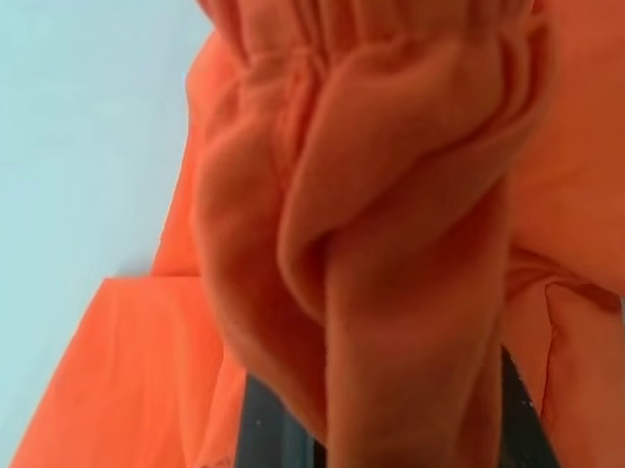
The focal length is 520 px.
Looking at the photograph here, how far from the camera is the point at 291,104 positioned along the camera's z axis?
0.198 feet

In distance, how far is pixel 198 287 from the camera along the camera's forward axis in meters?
0.141

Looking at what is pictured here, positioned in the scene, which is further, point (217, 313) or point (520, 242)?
point (520, 242)

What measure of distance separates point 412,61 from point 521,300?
8.4cm

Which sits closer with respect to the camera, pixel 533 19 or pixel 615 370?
pixel 533 19

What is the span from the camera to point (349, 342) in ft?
0.208

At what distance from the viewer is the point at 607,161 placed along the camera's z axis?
132 mm

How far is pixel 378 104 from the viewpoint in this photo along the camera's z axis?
0.058 meters

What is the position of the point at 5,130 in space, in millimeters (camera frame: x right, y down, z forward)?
(-130, -44, 214)

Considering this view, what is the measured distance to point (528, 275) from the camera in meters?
0.126

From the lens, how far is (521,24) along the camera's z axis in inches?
2.41

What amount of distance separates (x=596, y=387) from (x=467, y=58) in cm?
9.7

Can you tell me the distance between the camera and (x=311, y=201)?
0.199ft

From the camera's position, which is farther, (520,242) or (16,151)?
(16,151)

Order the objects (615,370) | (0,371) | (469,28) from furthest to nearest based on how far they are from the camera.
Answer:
1. (0,371)
2. (615,370)
3. (469,28)

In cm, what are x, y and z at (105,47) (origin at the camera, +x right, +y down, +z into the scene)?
(-8.4, -7.6, 20.6)

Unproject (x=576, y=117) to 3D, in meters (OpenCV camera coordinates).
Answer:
(0.068, -0.030, 0.132)

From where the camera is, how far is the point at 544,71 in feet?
0.209

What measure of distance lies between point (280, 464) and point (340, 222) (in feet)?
0.111

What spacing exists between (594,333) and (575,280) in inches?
0.52

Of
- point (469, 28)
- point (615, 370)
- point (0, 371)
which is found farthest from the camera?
point (0, 371)

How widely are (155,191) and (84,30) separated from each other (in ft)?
0.267

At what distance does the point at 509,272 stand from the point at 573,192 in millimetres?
29
